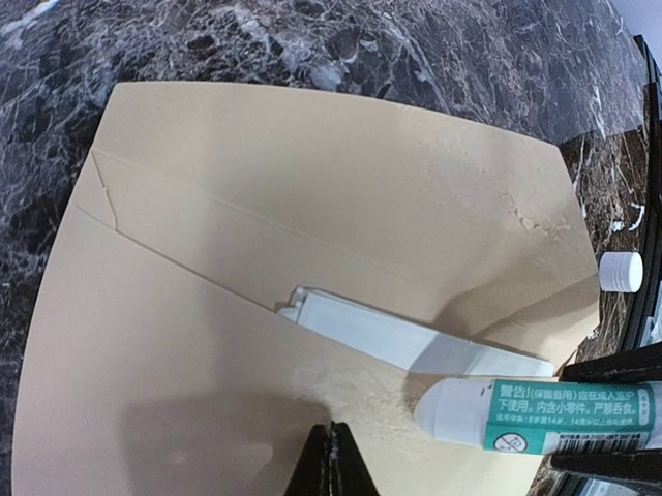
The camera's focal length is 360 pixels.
What's the depth of the white cap at (x=622, y=268) in this frame? Answer: 150 mm.
Tell me the gap between the fingertips and the white glue stick. Answer: 57 mm.
How should the jaws travel relative to themselves to get to the envelope at (x=223, y=196)? Answer: 28 mm left, 63 mm up, 23 mm forward.
Tell me whether the white cap at (x=622, y=268) sits left of the fingers. Answer: Nope.
My camera shows the white cap at (x=622, y=268); should I move up or down in this frame to point straight at it? Answer: Up.
